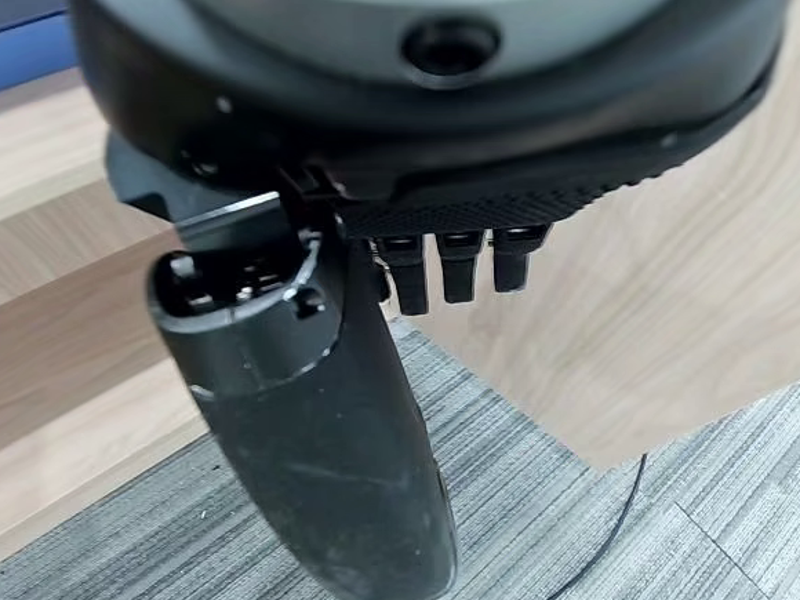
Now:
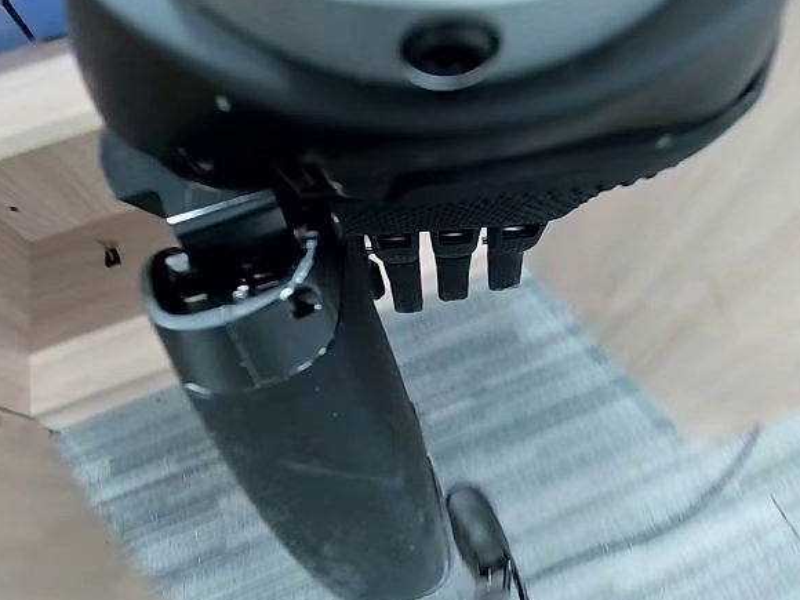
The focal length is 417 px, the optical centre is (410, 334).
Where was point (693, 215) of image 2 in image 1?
[540, 281]
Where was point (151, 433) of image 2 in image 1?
out of view
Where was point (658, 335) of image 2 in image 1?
[540, 384]
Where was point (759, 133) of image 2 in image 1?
hidden
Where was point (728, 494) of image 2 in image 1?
[638, 507]
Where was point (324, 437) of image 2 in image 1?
on the gripper
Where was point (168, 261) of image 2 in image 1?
on the gripper
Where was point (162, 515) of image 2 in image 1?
out of view
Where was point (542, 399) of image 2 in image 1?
[452, 456]
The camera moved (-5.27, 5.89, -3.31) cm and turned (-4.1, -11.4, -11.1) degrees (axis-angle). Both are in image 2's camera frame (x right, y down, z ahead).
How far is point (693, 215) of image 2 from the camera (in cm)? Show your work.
In image 1: (540, 281)
Lens distortion: small
Corrected for the turn = (540, 281) rotated by (4.1, 11.4, 11.1) degrees = (652, 282)
Shift in y = 282 - 215 = 67 px
Pixels from centre = 282 - 334 = -52 px
Depth = (focal length * move down - pixels from centre * move ahead) / shift = (417 * 5.89 - (-52) * (-3.31)) / 67 = (2456.13 - 172.12) / 67 = 2284.01 / 67 = 34.1 cm
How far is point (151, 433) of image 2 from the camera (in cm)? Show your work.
In image 1: out of view, so can't triangulate
Depth by eye: about 62.8 cm
